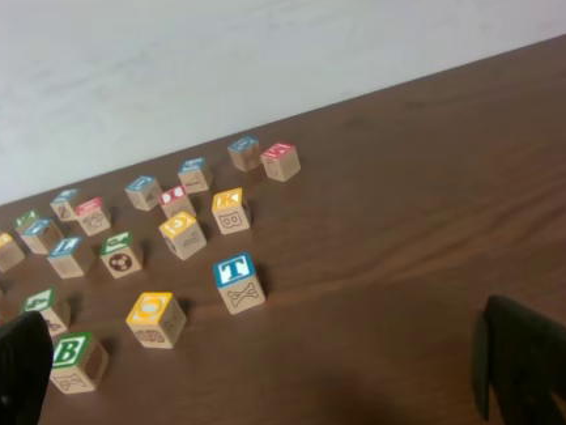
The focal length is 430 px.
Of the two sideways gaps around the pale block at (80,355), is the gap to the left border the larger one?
no
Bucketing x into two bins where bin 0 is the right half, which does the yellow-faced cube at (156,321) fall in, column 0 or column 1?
column 1
